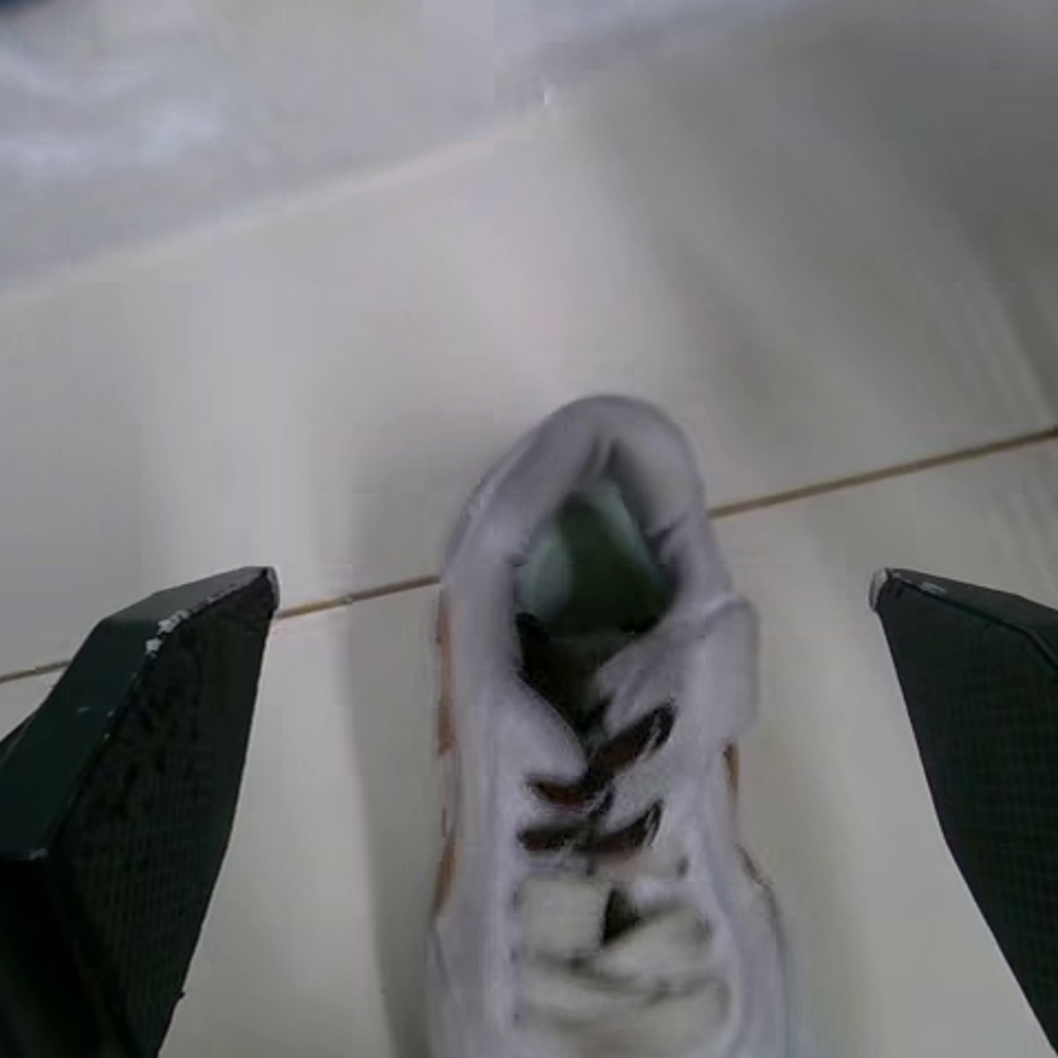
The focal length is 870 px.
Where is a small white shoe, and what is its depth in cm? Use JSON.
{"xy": [605, 926], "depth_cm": 14.1}
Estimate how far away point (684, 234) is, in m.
0.228
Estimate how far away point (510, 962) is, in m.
0.146
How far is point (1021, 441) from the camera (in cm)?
20.3
